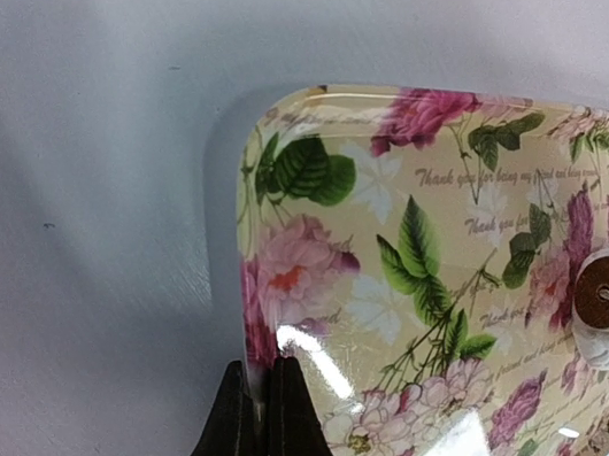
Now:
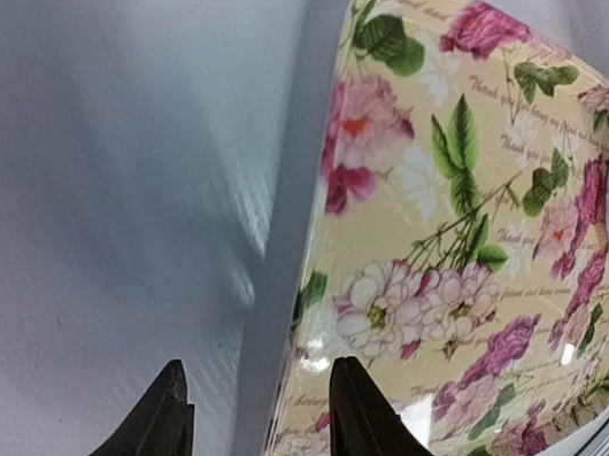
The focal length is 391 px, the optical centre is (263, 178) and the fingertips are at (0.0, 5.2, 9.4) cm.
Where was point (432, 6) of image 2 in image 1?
[350, 115]
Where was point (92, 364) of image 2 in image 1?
out of view
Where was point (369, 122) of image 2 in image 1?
[302, 270]
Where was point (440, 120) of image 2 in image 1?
[388, 236]
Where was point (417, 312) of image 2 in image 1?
[403, 426]
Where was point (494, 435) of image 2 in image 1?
out of view
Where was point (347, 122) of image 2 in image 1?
[277, 278]
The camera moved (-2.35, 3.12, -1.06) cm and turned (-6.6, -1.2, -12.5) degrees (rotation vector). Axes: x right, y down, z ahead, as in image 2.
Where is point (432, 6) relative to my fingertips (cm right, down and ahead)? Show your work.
Match in image 1: (350, 115)
Lens distortion: too large to triangulate
Depth by eye ≈ 10.5 cm
Right of the camera ≈ 5.2 cm
Down from the camera ≈ -5.3 cm
From the fingertips = (right, down, depth) - fingertips = (5.2, -5.3, 10.5) - (0.0, 5.2, 9.4) = (5.2, -10.5, 1.1) cm
Between the fingers? no
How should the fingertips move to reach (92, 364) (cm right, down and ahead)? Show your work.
Match in image 1: out of view, so can't triangulate
Depth by eye ≈ 10.4 cm
Right of the camera ≈ -5.3 cm
Down from the camera ≈ 5.8 cm
From the fingertips = (right, down, depth) - fingertips = (-5.3, 5.8, 10.4) - (0.0, 5.2, 9.4) = (-5.3, 0.6, 1.0) cm
Between the fingers? no
